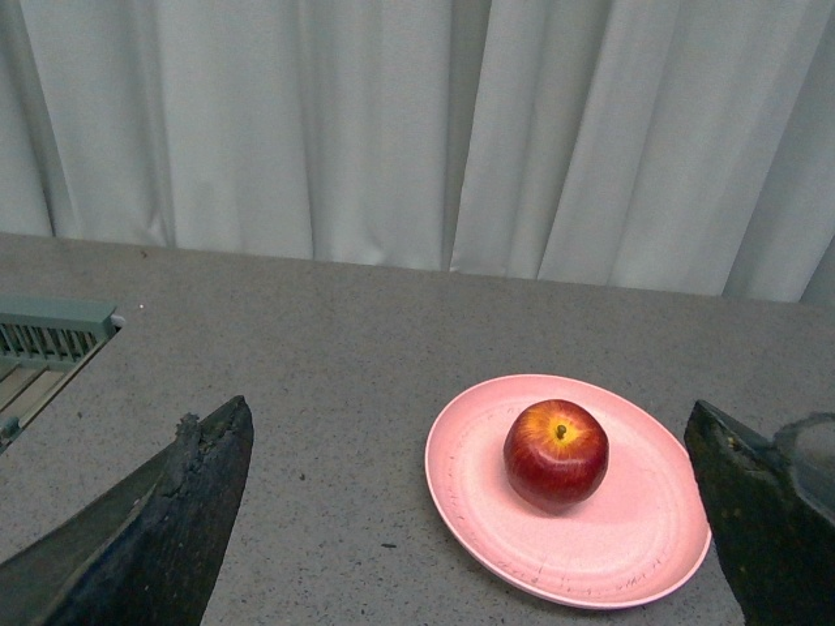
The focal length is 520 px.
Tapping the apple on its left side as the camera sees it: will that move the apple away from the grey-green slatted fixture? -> yes
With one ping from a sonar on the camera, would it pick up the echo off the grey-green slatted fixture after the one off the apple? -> yes
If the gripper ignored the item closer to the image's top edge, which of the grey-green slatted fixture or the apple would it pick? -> the apple
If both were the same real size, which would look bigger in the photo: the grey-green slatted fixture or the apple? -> the apple
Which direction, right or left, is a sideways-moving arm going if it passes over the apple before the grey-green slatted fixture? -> left
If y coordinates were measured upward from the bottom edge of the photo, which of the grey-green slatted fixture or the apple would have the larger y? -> the grey-green slatted fixture
